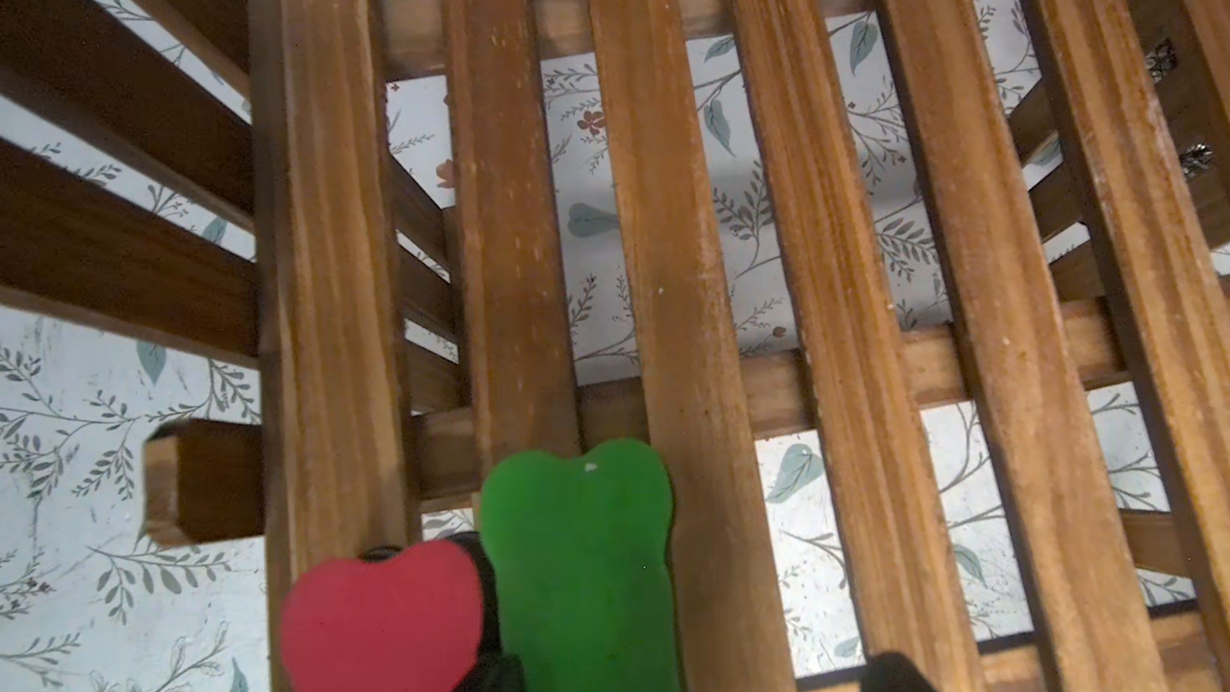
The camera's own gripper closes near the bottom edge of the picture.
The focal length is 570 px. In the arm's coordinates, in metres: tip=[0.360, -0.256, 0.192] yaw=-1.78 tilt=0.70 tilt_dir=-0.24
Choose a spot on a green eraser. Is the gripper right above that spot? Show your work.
Green eraser: pixel (588, 646)
Where the gripper would land: (682, 668)
Gap right in the image ~ -0.017 m
Gap up in the image ~ 0.005 m
Image right, in the arm's axes = (cos(yaw), sin(yaw)) = (cos(-1.78), sin(-1.78)) = (-0.208, -0.978)
Image up, in the arm's axes = (-sin(yaw), cos(yaw)) = (0.978, -0.208)
Move = gap right * image right + gap up * image up = -0.017 * (-0.208, -0.978) + 0.005 * (0.978, -0.208) = (0.008, 0.016) m
Target = tip + move = (0.360, -0.256) + (0.008, 0.016) = (0.368, -0.240) m
Distance to move = sqrt(0.008**2 + 0.016**2) = 0.018 m
Lined up (within 0.02 m)? 0.018 < 0.02, so yes
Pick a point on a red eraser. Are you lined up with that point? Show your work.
Red eraser: pixel (384, 646)
Where the gripper would land: (682, 668)
Gap right in the image ~ -0.055 m
Gap up in the image ~ 0.004 m
Image right, in the arm's axes = (cos(yaw), sin(yaw)) = (cos(-1.78), sin(-1.78)) = (-0.208, -0.978)
Image up, in the arm's axes = (-sin(yaw), cos(yaw)) = (0.978, -0.208)
Move = gap right * image right + gap up * image up = -0.055 * (-0.208, -0.978) + 0.004 * (0.978, -0.208) = (0.015, 0.053) m
Target = tip + move = (0.360, -0.256) + (0.015, 0.053) = (0.375, -0.203) m
Distance to move = sqrt(0.015**2 + 0.053**2) = 0.055 m
Lined up (within 0.02 m)? 0.055 >= 0.02, so no
